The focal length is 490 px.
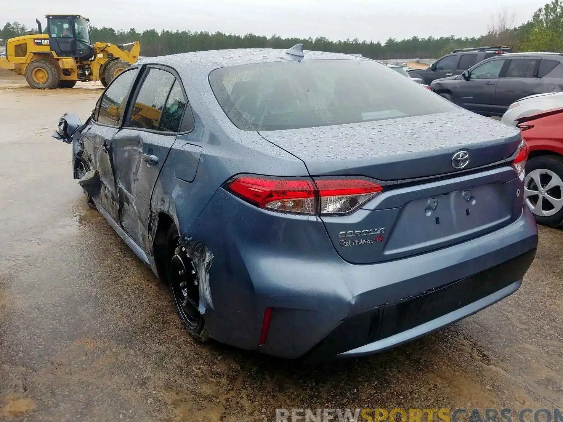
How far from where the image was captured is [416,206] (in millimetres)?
2024

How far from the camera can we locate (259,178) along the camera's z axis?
77.6 inches

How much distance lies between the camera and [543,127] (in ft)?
14.8

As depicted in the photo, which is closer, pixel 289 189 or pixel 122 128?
pixel 289 189

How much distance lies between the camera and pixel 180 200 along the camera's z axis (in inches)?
95.7

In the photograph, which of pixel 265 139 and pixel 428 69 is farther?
pixel 428 69

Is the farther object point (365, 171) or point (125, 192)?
point (125, 192)

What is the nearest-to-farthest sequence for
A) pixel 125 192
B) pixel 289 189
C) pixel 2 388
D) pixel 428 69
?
1. pixel 289 189
2. pixel 2 388
3. pixel 125 192
4. pixel 428 69

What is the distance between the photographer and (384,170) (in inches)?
76.1

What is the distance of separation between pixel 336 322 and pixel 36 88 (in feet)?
77.9

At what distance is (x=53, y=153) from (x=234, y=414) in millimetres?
7057

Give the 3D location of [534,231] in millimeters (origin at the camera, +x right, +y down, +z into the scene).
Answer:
(1262, 102, 2459)

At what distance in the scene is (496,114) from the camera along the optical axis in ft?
35.9

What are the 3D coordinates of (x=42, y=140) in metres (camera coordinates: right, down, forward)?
(-4.42, -1.30, 9.18)

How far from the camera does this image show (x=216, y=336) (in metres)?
2.36

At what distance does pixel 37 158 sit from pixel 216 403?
6.65 m

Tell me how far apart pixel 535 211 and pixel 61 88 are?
2255 centimetres

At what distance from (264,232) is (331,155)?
1.33 feet

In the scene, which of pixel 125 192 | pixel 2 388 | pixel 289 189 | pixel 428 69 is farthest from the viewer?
pixel 428 69

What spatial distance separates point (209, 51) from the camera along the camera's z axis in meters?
3.20

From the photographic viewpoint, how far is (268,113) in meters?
2.42

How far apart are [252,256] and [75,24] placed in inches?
878

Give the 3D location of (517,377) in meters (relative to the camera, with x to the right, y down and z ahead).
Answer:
(1.16, 0.82, 2.42)
